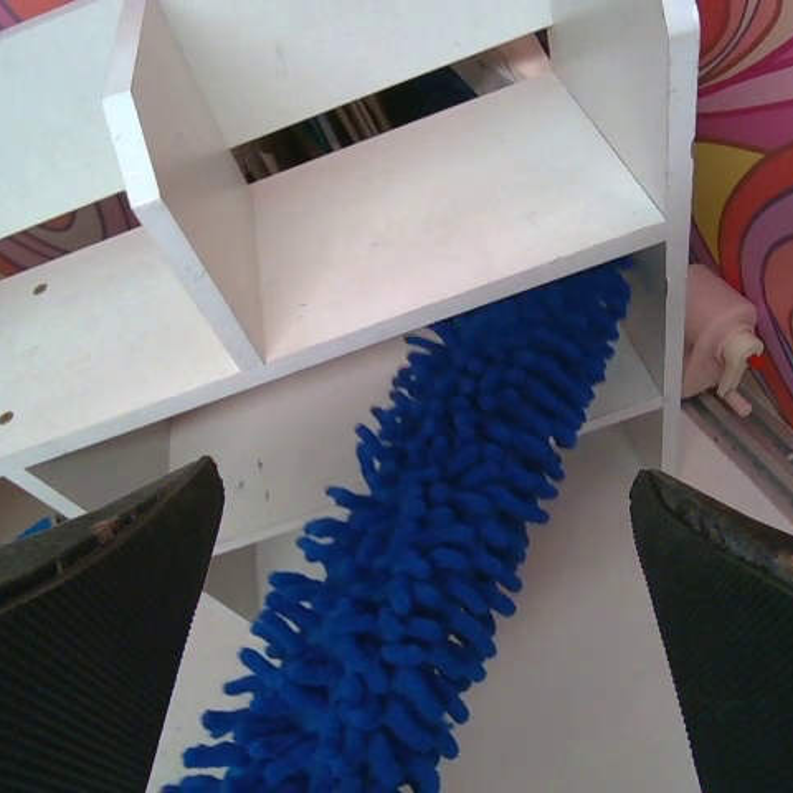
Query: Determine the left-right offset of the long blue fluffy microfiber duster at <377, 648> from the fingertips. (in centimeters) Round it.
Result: 2 cm left.
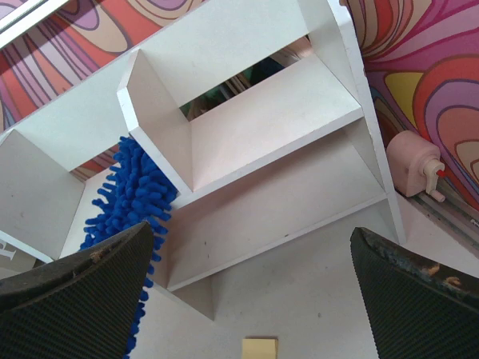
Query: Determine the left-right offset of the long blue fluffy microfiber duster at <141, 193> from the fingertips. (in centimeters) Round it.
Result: 11 cm left.
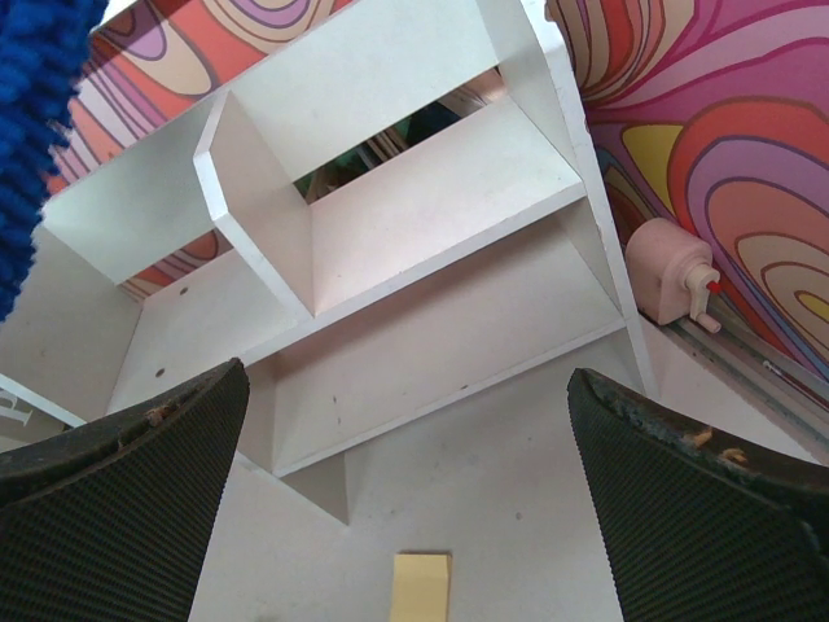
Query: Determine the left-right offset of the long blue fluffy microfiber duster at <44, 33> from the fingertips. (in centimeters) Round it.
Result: 17 cm left.
